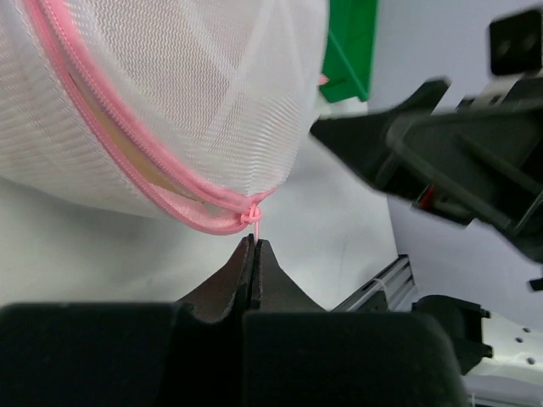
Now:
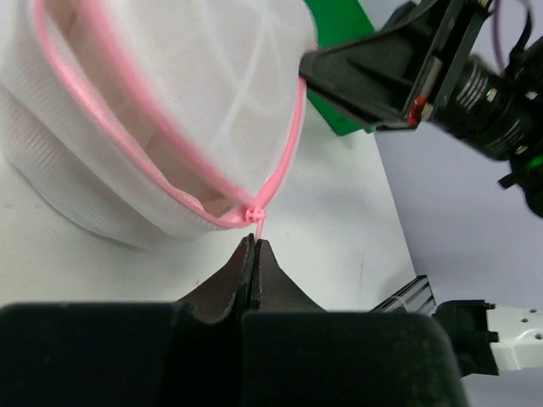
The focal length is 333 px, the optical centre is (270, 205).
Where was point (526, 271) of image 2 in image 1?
[510, 258]
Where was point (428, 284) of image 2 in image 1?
[408, 264]
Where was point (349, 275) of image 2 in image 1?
[330, 260]
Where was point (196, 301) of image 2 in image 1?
on the gripper
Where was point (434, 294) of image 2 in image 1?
[414, 274]
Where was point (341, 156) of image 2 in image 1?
hidden
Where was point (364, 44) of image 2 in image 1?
moved
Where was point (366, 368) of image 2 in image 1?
on the gripper
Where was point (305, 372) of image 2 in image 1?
on the gripper
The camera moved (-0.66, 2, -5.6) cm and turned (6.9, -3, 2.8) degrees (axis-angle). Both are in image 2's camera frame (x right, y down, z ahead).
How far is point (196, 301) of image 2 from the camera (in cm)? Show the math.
Same point in image 1: it moves with the camera, so can't triangulate
Depth ≈ 8.0 cm
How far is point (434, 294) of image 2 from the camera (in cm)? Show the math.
Same point in image 1: (414, 274)
Lens distortion: small
Corrected for the turn = (414, 274) rotated by (-6.9, 3, -2.8) degrees = (445, 311)
Shift in y = 311 - 294 = 17 px
Pixels from centre = 311 - 205 = 106 px
Depth = (focal length * move down - pixels from centre * move ahead) / shift = (333 * 2 - 106 * (-5.6)) / 17 = (666 - (-593.6)) / 17 = 1259.6 / 17 = 74.1 cm
